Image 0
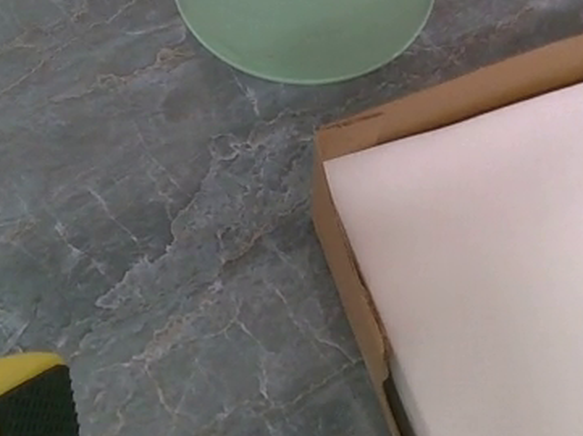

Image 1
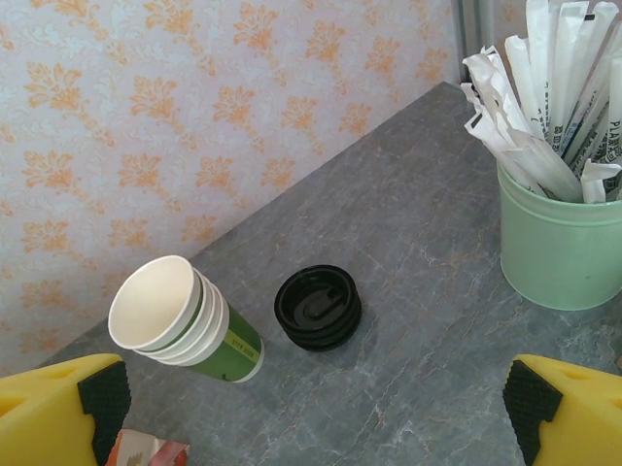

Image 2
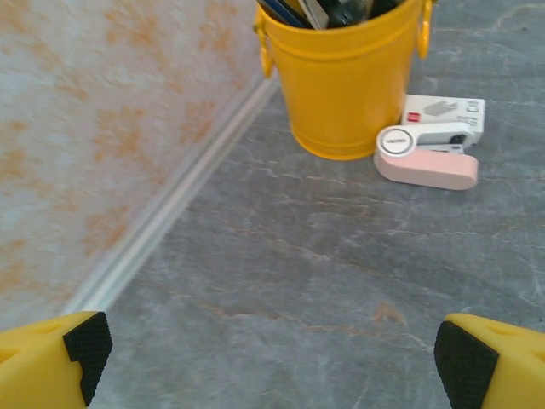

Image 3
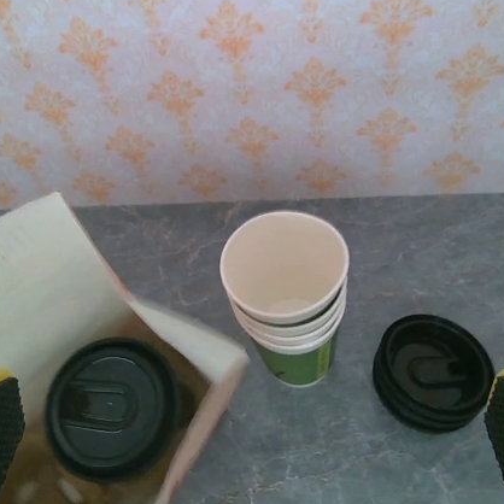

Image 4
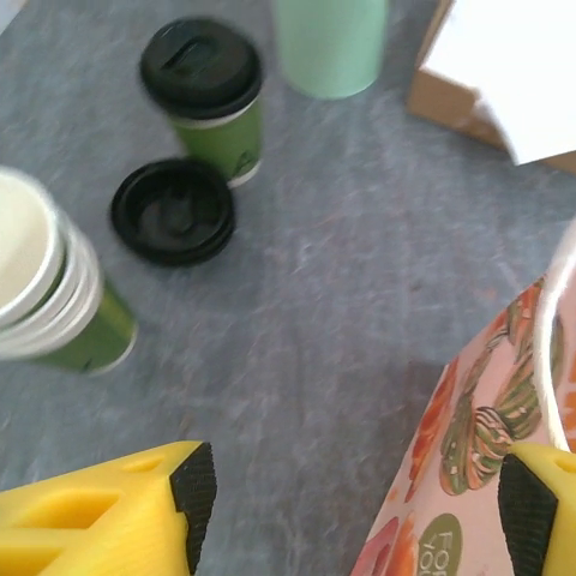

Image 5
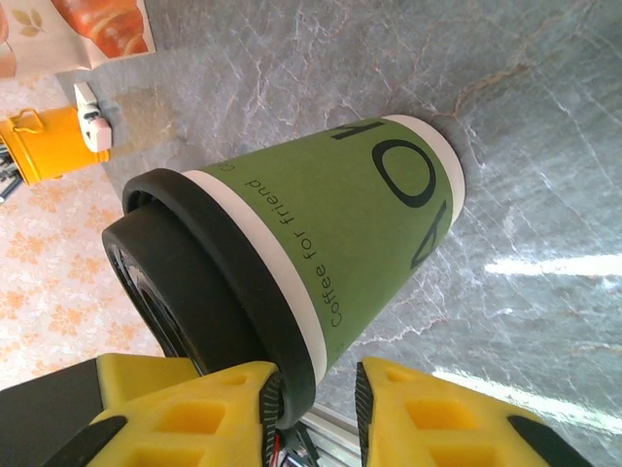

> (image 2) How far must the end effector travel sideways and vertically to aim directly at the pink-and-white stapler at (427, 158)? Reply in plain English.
Pointing the fingers straight at the pink-and-white stapler at (427, 158) calls for a shift of 10.3cm right and 0.3cm up.
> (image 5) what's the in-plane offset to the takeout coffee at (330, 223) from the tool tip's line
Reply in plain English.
In the plane at right angles to the fingers, the tool must move to align with the takeout coffee at (330, 223) by 0.4cm right and 2.8cm up.
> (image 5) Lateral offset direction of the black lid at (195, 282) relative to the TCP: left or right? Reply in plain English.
For alignment with the black lid at (195, 282), the direction of travel is left.
